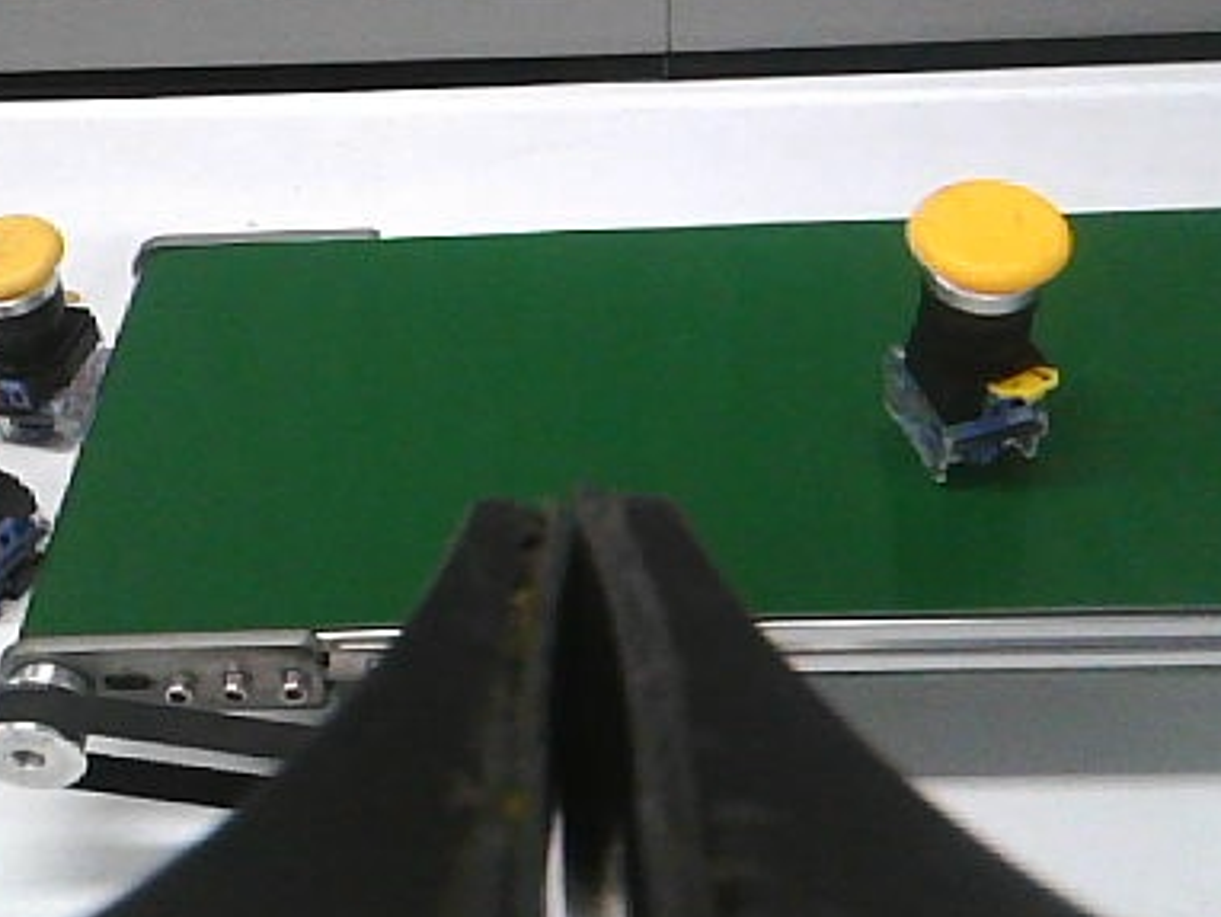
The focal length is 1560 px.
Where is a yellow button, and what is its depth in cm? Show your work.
Position in the image: (989, 234)
Edges: (909, 236), (1069, 236)
Size in pixels = 1069 − 909 = 160 px
Real size ≈ 3.7 cm
Depth = focal length × real size / size in pixels = 1560 × 3.7 / 160 = 36.1 cm
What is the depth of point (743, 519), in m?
0.411
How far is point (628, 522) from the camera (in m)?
0.109
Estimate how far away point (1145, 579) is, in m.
0.390
